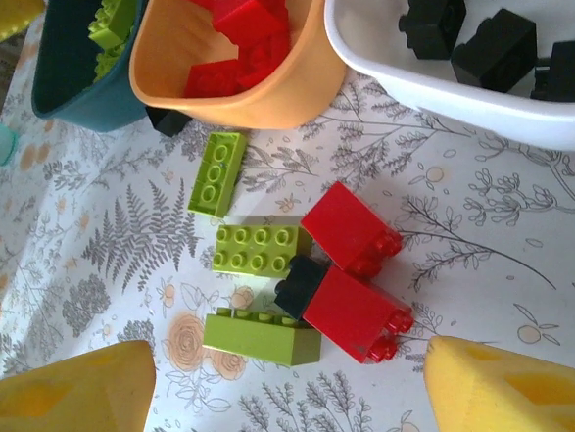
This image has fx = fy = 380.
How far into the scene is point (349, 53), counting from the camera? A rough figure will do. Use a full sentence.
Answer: The distance from the camera to point (349, 53) is 18 cm.
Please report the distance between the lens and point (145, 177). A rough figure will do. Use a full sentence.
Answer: The depth of point (145, 177) is 35 cm.
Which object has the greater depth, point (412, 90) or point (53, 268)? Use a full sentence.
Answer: In this photo, of point (412, 90) and point (53, 268), the more distant one is point (53, 268).
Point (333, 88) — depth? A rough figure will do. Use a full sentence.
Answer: From the lens, point (333, 88) is about 24 cm away.
